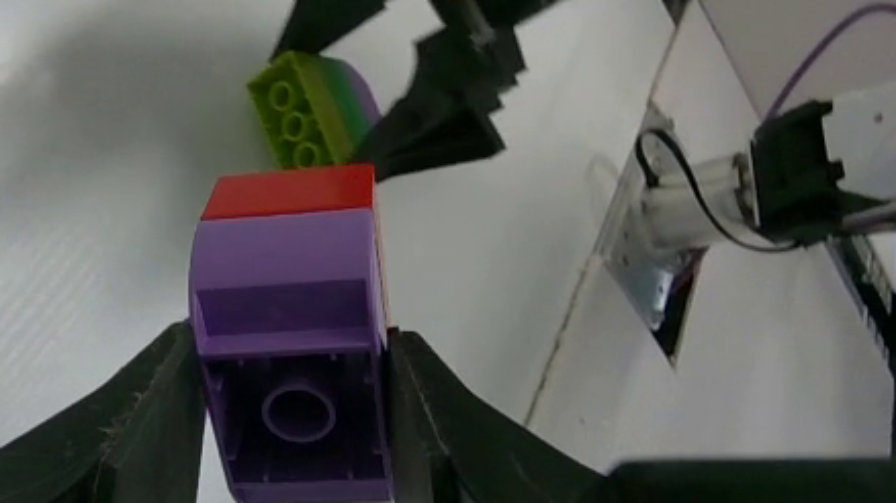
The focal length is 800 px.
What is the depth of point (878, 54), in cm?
78.7
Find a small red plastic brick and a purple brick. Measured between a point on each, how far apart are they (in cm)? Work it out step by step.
Small red plastic brick: pixel (332, 187), depth: about 15.1 cm
Purple brick: pixel (287, 307), depth: about 13.6 cm
Offset in the image plane: about 2.3 cm
Depth offset = 15.1 - 13.6 = 1.5 cm
Distance = sqrt(offset in the image plane^2 + depth offset^2) = sqrt(2.3^2 + 1.5^2) = 2.7 cm
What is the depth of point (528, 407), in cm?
50.6
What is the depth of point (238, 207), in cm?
14.7
